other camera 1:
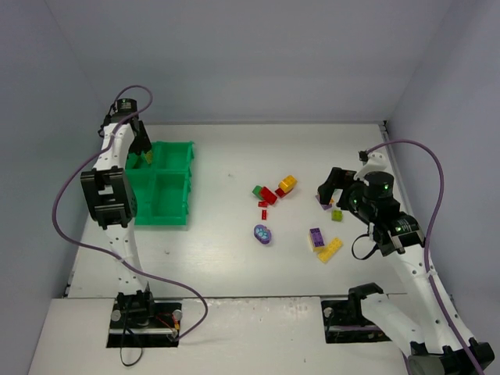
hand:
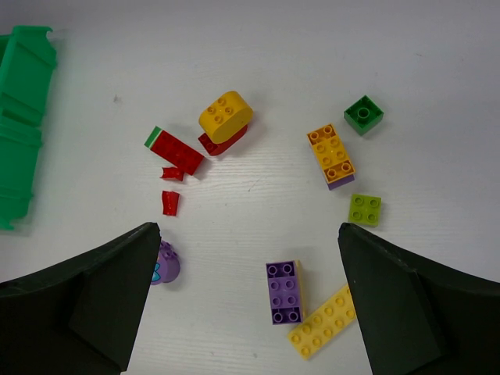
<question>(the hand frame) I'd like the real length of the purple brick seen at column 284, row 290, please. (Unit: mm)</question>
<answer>~61 millimetres</answer>
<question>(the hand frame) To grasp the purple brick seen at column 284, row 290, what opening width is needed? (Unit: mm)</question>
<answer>~31 millimetres</answer>
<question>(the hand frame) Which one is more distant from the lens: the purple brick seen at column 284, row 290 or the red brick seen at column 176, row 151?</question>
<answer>the red brick</answer>
